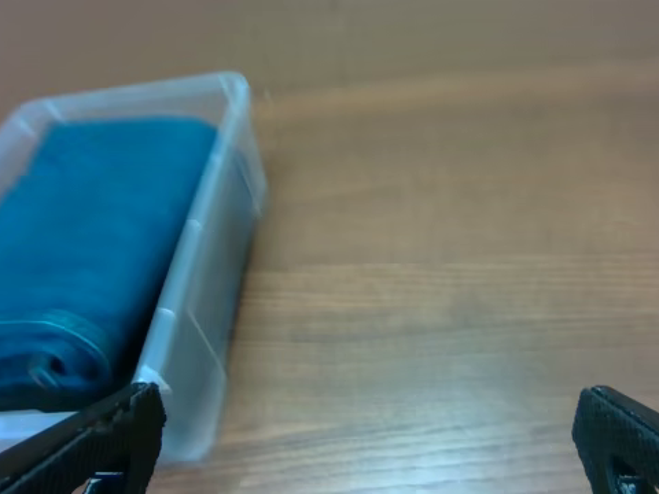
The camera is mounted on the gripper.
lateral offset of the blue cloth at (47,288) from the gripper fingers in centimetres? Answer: left 23.7 cm
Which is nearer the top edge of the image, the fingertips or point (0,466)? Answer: the fingertips
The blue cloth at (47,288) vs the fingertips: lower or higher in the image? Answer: higher
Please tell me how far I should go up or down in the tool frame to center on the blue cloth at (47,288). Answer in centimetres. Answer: down 9.3 cm
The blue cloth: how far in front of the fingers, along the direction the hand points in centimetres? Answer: 20.8 cm
